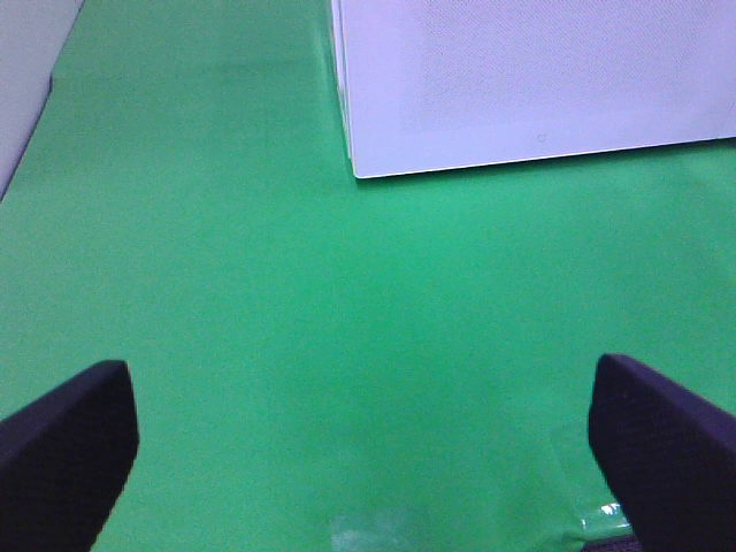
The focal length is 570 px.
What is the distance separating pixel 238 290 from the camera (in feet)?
1.574

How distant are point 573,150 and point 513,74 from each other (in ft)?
0.382

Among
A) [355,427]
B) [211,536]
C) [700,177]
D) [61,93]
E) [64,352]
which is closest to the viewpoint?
[211,536]

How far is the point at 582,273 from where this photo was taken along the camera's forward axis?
0.471 metres

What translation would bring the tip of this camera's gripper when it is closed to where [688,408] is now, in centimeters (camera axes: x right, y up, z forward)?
(5.3, 0.6, -2.7)

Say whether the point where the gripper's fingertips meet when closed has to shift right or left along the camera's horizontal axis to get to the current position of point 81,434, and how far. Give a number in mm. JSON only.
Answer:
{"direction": "left", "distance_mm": 49}

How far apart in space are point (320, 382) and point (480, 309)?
0.454ft

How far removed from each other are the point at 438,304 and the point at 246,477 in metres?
0.193

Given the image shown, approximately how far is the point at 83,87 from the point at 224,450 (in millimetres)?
539

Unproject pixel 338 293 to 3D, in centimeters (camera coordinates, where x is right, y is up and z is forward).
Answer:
(-2.3, -3.6, 47.2)

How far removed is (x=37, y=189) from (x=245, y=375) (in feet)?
1.094

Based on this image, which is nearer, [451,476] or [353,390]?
[451,476]

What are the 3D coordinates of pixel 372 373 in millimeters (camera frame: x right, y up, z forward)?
(5, -90, 418)

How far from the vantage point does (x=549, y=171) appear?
55.9 cm

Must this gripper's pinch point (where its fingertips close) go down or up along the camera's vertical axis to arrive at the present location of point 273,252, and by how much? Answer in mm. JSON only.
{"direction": "up", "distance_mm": 30}

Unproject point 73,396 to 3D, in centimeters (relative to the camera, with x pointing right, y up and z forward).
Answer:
(-5.0, -2.5, 9.8)

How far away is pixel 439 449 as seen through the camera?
1.236 ft

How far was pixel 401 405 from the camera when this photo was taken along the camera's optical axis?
400 mm

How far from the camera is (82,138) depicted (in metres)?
0.643

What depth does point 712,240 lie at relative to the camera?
486mm

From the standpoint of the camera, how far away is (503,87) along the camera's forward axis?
0.492 metres

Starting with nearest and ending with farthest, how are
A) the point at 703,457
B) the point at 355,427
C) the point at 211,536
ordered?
the point at 703,457 → the point at 211,536 → the point at 355,427

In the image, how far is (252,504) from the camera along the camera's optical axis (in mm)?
359

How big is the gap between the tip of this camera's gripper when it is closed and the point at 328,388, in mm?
300

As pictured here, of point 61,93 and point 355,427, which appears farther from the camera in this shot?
point 61,93

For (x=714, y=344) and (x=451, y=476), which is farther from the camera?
(x=714, y=344)

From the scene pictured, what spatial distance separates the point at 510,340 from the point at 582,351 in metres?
0.052
